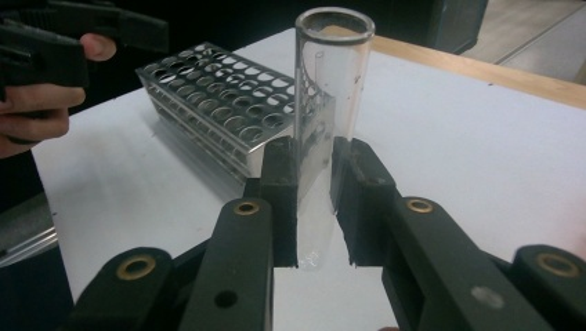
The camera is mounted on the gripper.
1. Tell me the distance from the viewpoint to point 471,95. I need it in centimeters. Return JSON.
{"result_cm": 37.3}
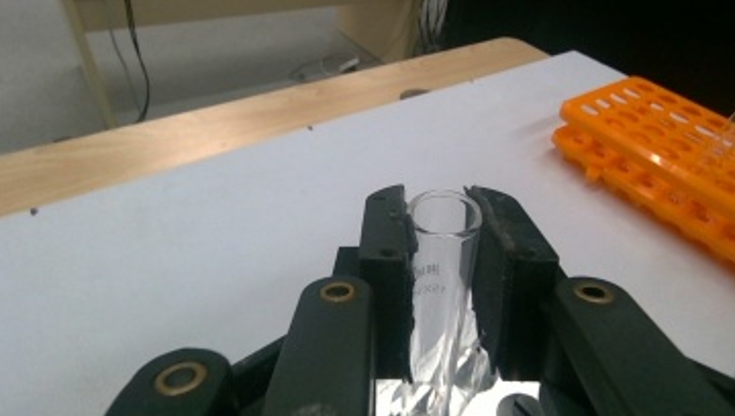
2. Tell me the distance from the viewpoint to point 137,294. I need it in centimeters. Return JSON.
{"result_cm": 24.8}
